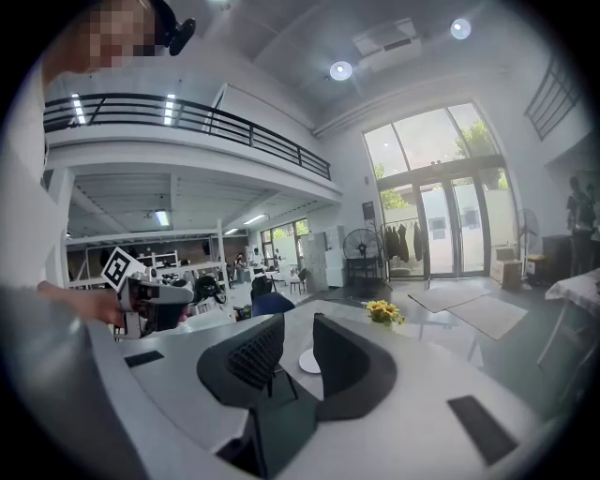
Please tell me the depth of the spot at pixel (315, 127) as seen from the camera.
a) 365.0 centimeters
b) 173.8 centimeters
a

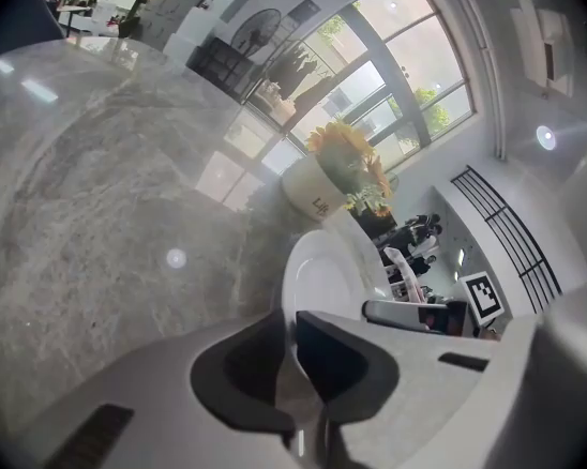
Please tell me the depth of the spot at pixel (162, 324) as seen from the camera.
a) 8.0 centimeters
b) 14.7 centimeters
a

